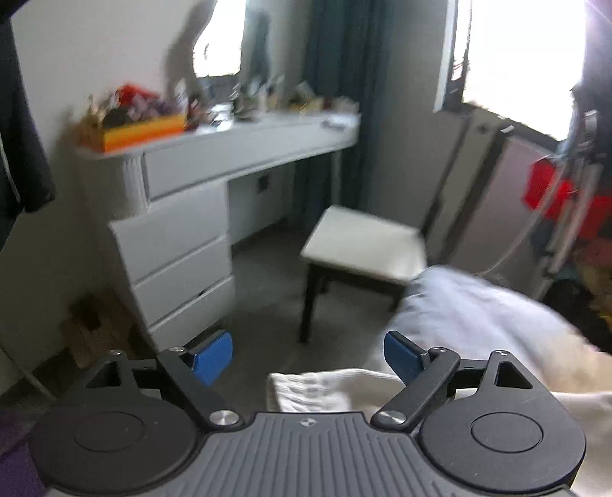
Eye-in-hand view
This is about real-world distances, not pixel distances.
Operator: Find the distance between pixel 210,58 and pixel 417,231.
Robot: Around 113.9 cm.
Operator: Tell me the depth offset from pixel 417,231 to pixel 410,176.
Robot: Around 41.7 cm.
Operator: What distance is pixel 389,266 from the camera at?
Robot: Around 84.0 cm.
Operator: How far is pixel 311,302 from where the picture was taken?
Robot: Around 98.8 cm.
